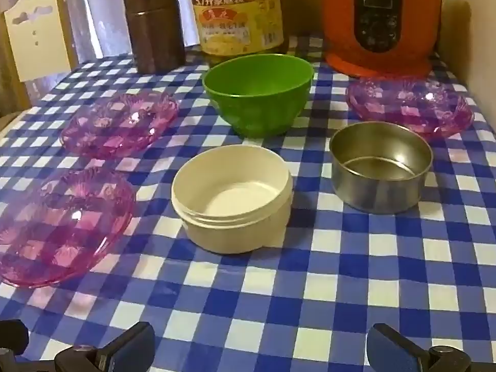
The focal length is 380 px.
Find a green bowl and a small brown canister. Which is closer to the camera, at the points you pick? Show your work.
Green bowl: pixel (262, 79), depth ≈ 53.2 cm
Small brown canister: pixel (152, 3), depth ≈ 61.4 cm
Depths: 53.2 < 61.4
Closer to the camera: green bowl
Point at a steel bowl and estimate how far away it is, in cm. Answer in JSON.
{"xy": [382, 163], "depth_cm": 43.2}
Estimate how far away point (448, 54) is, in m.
0.65
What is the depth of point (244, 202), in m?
0.41
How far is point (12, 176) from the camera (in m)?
0.50
